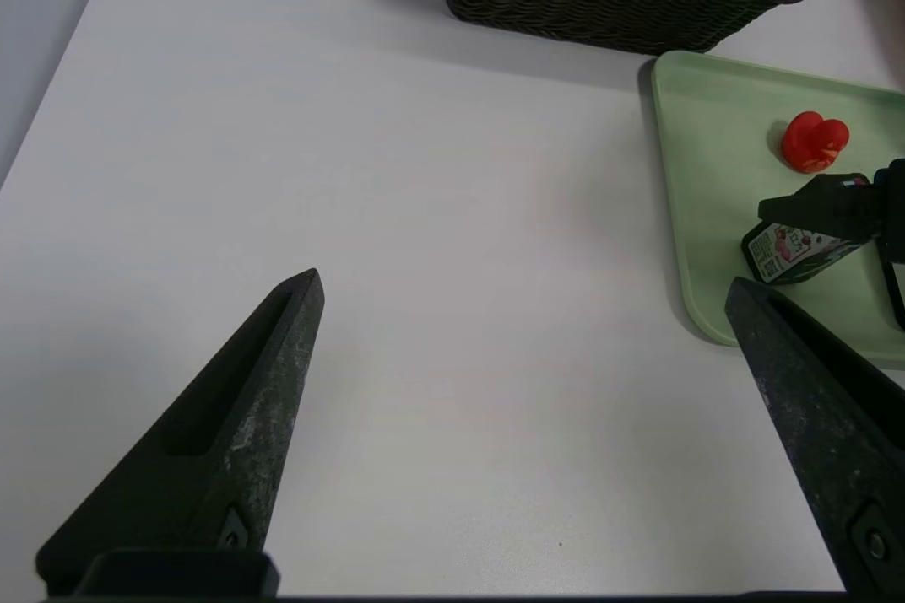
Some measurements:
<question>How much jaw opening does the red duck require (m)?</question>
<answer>0.045 m</answer>
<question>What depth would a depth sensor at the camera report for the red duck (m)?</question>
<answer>0.420 m</answer>
